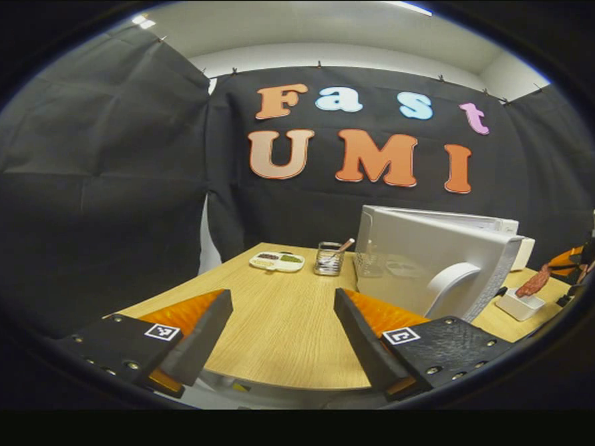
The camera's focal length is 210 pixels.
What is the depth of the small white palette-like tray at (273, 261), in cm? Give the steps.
True size ~ 17.3 cm
Opposite edges: (250, 259), (304, 264)
Size in pixels = sqrt((304 - 250)**2 + (264 - 259)**2) = 54 px
Distance from the camera = focal length * true size / size in pixels = 210 * 17.3 / 54 = 67.3 cm
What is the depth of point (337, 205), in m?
0.944
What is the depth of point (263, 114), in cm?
104.8
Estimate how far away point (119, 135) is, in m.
0.607
